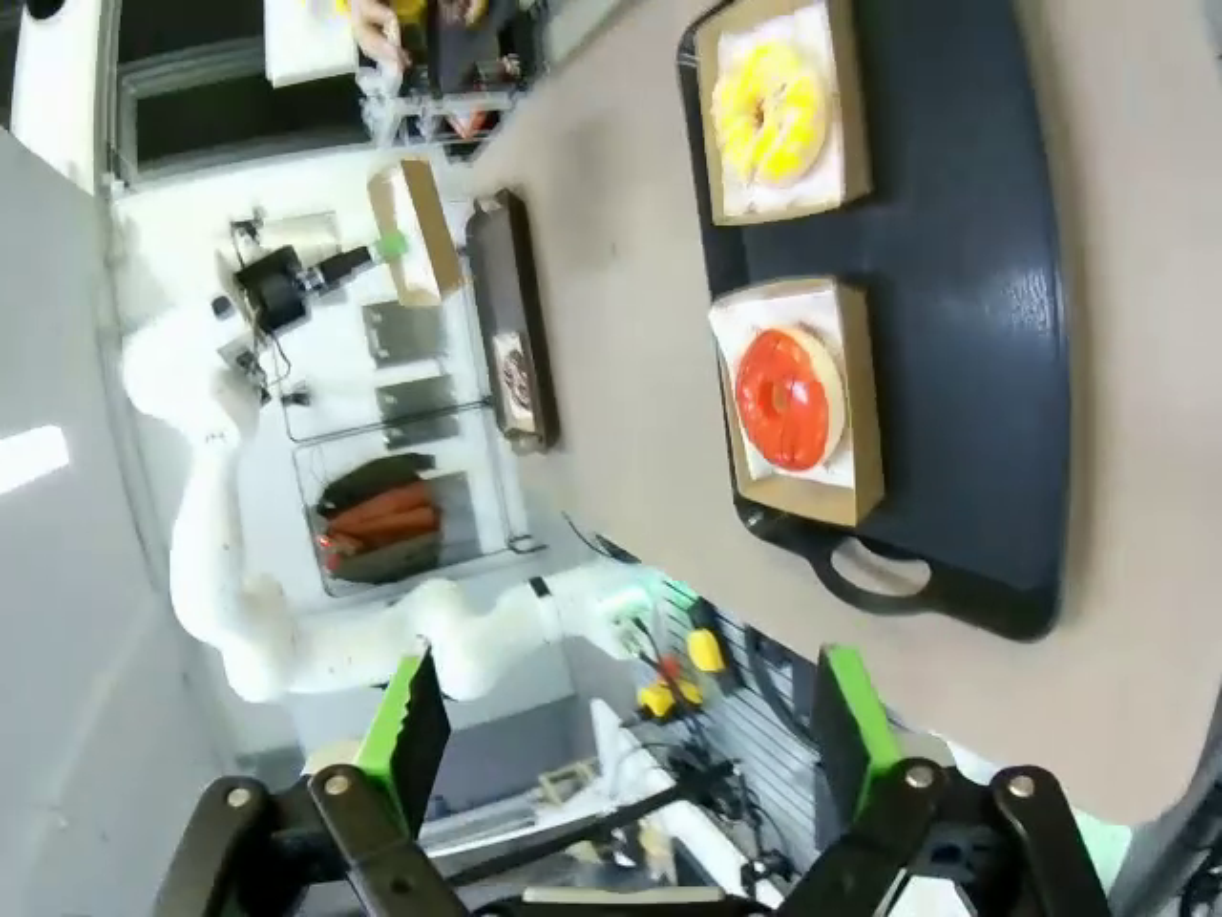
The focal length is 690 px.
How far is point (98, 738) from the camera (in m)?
2.214
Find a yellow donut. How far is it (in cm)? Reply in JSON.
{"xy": [770, 104], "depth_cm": 36.8}
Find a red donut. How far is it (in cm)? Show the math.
Location: (787, 386)
Endpoints: (789, 327), (789, 470)
Size in the image = 470 - 327 = 143 px
True size ~ 9.2 cm
Distance = focal length * true size / size in the image = 690 * 9.2 / 143 = 44.4 cm
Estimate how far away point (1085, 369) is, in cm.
26.5
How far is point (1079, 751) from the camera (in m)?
0.295
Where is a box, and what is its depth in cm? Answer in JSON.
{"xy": [850, 176], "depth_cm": 34.0}
